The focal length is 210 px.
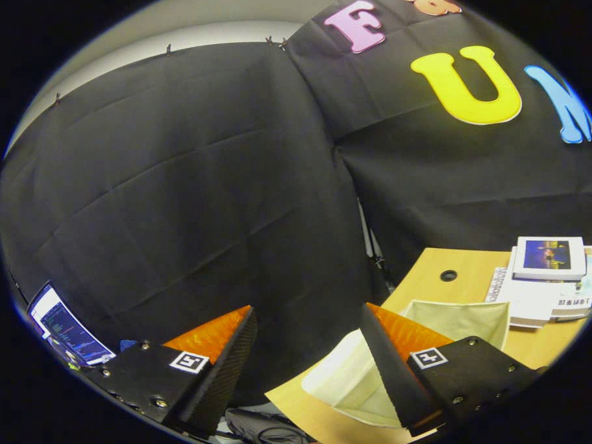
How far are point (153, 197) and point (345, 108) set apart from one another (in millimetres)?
853

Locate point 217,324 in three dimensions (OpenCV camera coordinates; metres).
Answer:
(-0.048, 0.069, 0.107)

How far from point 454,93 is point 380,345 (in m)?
0.78

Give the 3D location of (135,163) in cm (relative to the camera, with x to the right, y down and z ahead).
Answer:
(-49.8, -20.6, 49.4)

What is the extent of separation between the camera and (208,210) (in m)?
0.64

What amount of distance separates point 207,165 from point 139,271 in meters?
0.45

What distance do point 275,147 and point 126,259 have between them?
0.68m

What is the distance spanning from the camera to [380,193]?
89.6cm

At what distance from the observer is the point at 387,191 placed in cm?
85.5

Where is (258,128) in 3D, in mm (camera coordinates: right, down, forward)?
(-142, -397, 711)

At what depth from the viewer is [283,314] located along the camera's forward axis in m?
0.79

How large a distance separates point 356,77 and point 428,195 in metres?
0.63

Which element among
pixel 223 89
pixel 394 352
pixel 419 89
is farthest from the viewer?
pixel 223 89

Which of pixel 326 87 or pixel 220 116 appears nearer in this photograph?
pixel 220 116

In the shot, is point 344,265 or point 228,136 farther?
point 344,265

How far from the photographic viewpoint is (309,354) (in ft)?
2.78

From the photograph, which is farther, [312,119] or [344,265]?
[344,265]

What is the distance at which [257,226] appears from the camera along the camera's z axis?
28.90 inches

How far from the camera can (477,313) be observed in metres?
0.22

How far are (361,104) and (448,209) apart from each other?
0.60m

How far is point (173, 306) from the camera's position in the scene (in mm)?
570

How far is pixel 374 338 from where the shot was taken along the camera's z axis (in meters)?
0.10

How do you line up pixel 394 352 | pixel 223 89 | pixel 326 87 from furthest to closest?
pixel 326 87, pixel 223 89, pixel 394 352
